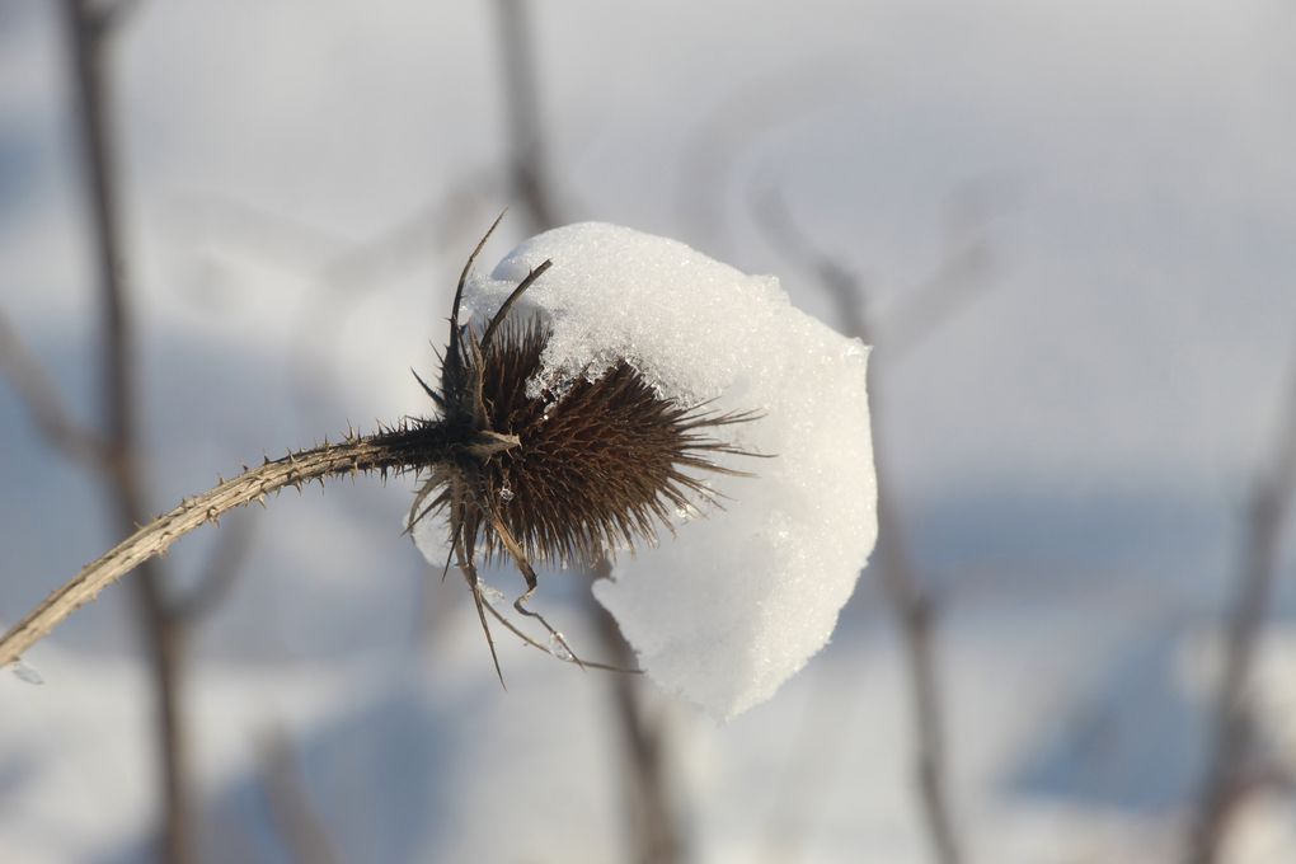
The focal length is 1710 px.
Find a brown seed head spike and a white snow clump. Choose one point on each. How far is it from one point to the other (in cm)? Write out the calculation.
Brown seed head spike: at (557, 455), depth ≈ 27.6 cm
White snow clump: at (770, 519), depth ≈ 28.9 cm
Offset across the image ≈ 3.7 cm
Depth offset = 28.9 - 27.6 = 1.3 cm
Straight-line distance = sqrt(offset across the image^2 + depth offset^2) = sqrt(3.7^2 + 1.3^2) = 3.9 cm
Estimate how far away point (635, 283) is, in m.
0.276
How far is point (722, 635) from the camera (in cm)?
28.7
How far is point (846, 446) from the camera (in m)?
0.287
